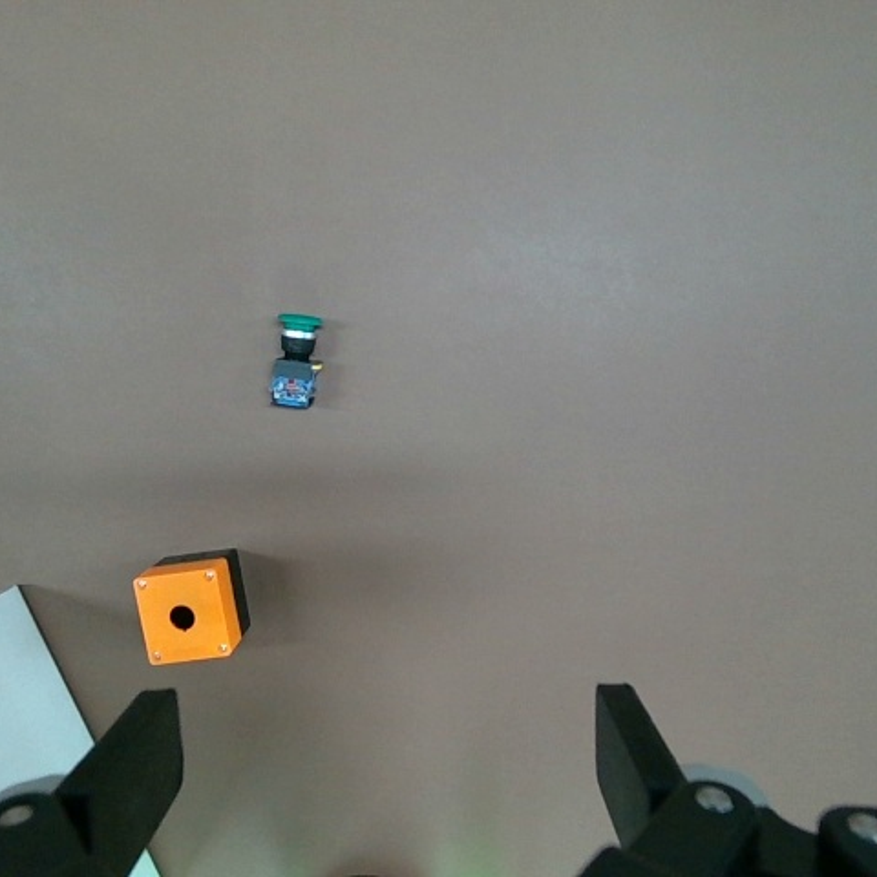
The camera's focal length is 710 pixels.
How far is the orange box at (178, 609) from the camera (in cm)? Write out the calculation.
Actual span ≈ 9.0 cm
Endpoints: (139, 615), (246, 600)
Span in the image = sqrt((246 - 139)^2 + (615 - 600)^2) = 108 px
Distance = focal length * actual span / span in the image = 710 * 9.0 / 108 = 59.2 cm
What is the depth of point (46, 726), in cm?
61.1
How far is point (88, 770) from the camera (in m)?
0.116
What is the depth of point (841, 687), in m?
0.653
